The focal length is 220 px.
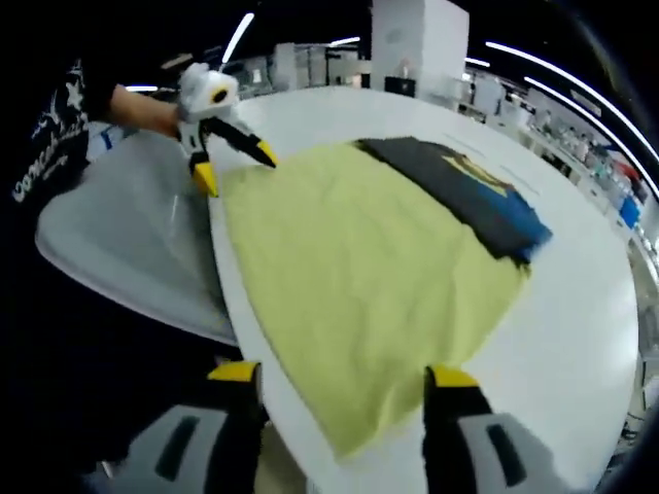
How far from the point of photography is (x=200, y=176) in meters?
0.203

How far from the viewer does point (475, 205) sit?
0.240 metres

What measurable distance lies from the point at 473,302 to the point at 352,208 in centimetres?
15.5

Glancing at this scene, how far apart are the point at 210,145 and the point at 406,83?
2286 millimetres

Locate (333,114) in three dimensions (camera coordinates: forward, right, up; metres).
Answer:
(0.544, -0.018, 0.455)

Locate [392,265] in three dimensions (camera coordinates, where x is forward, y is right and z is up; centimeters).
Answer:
(18.2, 4.6, -0.1)

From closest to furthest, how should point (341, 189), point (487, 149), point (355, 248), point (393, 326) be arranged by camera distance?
1. point (393, 326)
2. point (355, 248)
3. point (341, 189)
4. point (487, 149)

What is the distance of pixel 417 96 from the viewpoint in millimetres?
1773

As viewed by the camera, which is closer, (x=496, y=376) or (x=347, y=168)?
(x=496, y=376)

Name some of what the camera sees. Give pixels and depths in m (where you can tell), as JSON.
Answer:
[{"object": "dark garment", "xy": [463, 196], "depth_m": 0.253}, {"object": "chair", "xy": [124, 247]}, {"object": "yellow cloth", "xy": [360, 257], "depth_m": 0.187}]

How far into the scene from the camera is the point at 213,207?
244 mm

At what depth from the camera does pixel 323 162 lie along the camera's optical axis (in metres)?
0.308

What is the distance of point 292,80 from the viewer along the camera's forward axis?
12.212 ft

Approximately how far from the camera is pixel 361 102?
730mm

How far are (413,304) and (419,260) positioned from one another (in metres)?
0.046

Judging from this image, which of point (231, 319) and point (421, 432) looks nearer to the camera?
point (421, 432)

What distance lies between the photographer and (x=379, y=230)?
0.209 m

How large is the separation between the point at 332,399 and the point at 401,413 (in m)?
0.044
